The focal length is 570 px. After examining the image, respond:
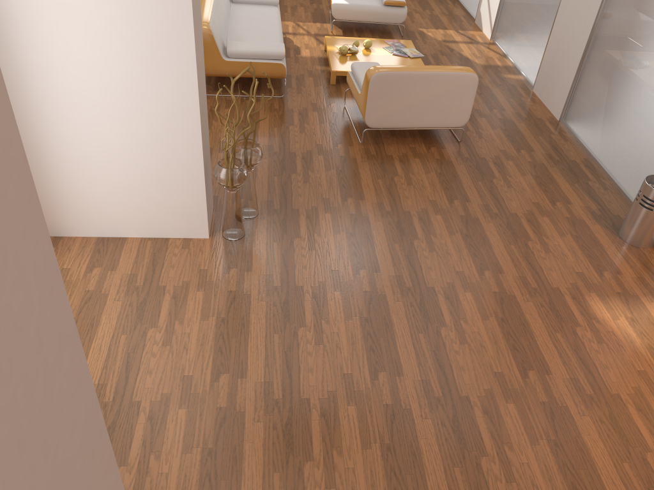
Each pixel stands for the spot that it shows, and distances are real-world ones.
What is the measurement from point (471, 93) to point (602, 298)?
2.00 m

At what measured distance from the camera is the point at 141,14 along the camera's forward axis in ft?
9.11

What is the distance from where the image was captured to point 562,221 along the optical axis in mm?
4126

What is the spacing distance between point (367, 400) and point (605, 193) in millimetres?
2882

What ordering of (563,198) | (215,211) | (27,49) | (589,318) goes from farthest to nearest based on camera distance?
(563,198), (215,211), (589,318), (27,49)

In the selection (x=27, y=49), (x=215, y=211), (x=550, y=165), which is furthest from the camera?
(x=550, y=165)

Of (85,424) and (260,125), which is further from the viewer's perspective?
(260,125)

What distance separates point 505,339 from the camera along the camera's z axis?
10.4 ft

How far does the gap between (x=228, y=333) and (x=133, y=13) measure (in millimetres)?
1688

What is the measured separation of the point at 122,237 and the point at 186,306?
2.54ft

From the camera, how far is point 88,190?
11.1 feet

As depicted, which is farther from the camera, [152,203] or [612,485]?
[152,203]

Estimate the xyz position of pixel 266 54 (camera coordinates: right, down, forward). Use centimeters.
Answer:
(-55, -174, 517)

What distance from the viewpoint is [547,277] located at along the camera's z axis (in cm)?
361

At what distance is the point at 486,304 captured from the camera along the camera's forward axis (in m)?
3.38

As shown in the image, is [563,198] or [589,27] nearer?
[563,198]

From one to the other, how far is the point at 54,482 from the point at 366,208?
3.20 meters

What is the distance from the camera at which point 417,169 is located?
455cm

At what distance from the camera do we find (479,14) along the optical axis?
7.58 meters

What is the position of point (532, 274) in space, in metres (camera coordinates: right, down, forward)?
(1.31, 0.19, 3.62)

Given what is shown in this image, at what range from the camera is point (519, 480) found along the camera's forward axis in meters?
2.50

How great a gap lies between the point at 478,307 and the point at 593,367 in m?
0.68

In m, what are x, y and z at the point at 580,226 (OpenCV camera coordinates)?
(1.83, -0.13, 4.09)
